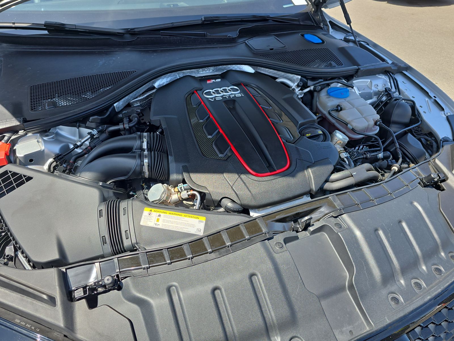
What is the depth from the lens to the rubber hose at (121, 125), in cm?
101.6
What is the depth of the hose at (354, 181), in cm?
85.9
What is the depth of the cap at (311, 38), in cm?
133.5
